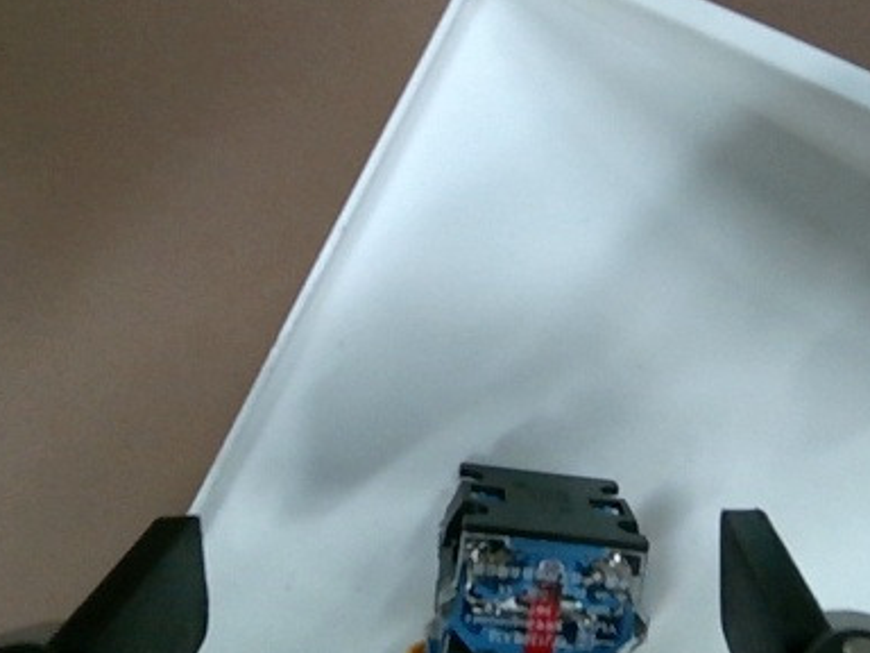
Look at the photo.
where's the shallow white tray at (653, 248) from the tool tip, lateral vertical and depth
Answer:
right 0.037 meters, up 0.050 meters and forward 0.015 meters
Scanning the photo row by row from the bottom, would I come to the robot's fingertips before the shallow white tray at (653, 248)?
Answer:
yes
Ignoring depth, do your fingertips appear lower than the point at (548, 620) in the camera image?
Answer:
no
